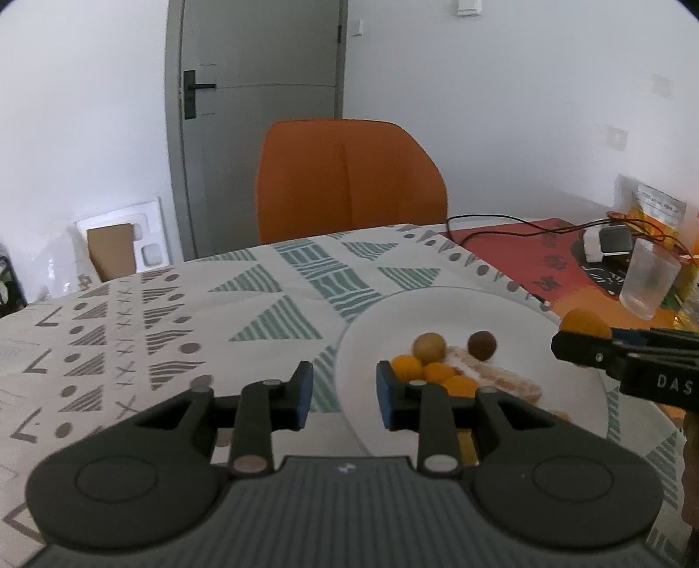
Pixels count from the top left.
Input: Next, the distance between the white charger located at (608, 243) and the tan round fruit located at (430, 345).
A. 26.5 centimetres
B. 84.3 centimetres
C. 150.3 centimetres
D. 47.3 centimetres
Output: D. 47.3 centimetres
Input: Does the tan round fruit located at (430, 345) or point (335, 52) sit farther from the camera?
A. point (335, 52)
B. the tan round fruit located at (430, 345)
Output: A. point (335, 52)
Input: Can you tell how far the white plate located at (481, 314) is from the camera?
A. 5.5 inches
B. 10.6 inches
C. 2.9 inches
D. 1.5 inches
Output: B. 10.6 inches
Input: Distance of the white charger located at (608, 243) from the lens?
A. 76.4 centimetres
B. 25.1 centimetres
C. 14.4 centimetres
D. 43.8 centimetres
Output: D. 43.8 centimetres
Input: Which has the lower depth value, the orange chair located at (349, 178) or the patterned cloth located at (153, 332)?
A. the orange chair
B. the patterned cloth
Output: B. the patterned cloth
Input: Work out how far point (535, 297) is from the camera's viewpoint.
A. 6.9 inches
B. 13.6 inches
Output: B. 13.6 inches
